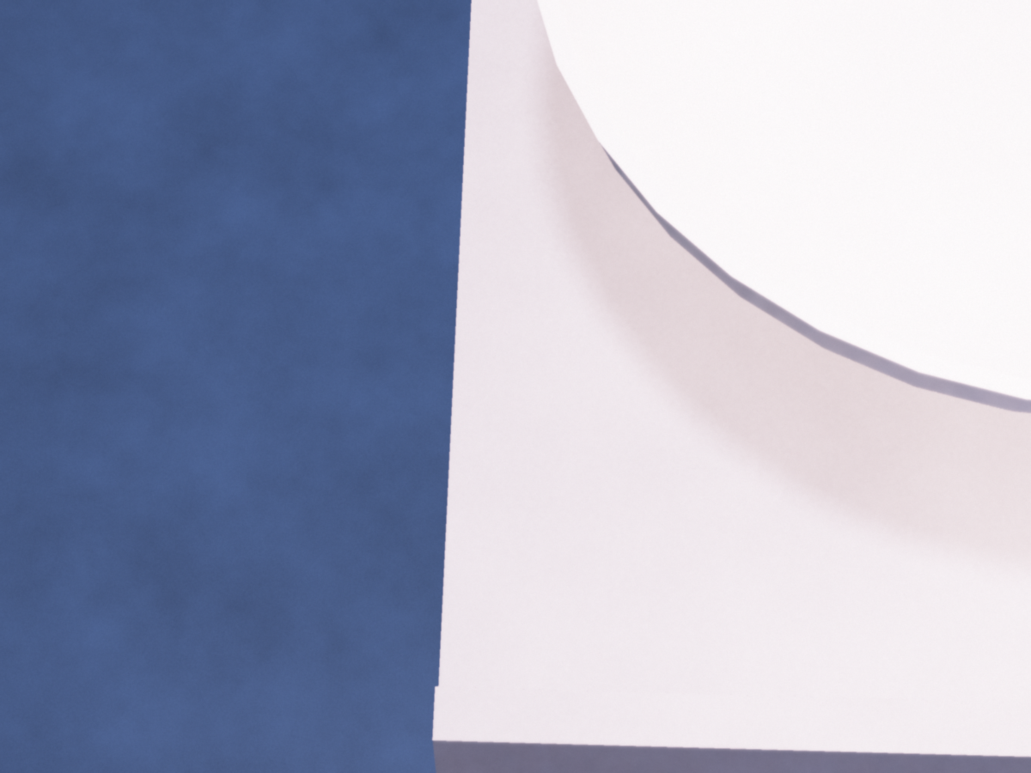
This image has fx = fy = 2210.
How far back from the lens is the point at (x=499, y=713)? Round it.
Roughly 13 inches.
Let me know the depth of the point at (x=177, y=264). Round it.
Close to 41 inches.
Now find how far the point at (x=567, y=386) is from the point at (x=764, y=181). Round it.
It's about 2 inches.
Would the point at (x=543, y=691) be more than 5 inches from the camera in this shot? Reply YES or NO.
YES
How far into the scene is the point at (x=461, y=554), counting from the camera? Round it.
The depth is 14 inches.
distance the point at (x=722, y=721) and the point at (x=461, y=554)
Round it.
Close to 2 inches.
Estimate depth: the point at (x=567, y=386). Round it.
It's about 14 inches away.
